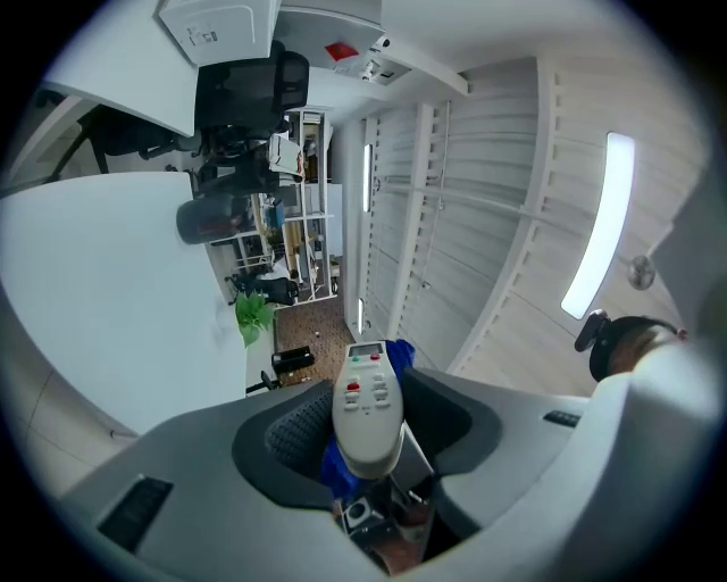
distance camera pixel (x=282, y=211) Answer: It's about 2.34 m away.
Estimate how far from the lens pixel (x=467, y=225) is. Answer: The camera is 1.78 m from pixel (x=467, y=225).
Of pixel (x=240, y=190) and pixel (x=294, y=341), which one is farther from the camera? Answer: Pixel (x=294, y=341) is deeper.
If I drew a straight line from pixel (x=240, y=190) to pixel (x=386, y=240), how long would it be? Answer: Just about 2.68 m.
If you measured from the camera, would pixel (x=386, y=240) or pixel (x=387, y=316) be closer? Answer: Pixel (x=386, y=240) is the nearer one.
How far is pixel (x=376, y=199) from me, looking through this camera? Answer: The camera is 3.34 m from pixel (x=376, y=199).
What's the straight distance from pixel (x=376, y=199) over to pixel (x=467, y=225)? Answer: About 2.15 m.
Could you tell me how far apart pixel (x=387, y=316) and pixel (x=294, y=341) really are? Answer: My estimate is 3.14 m.
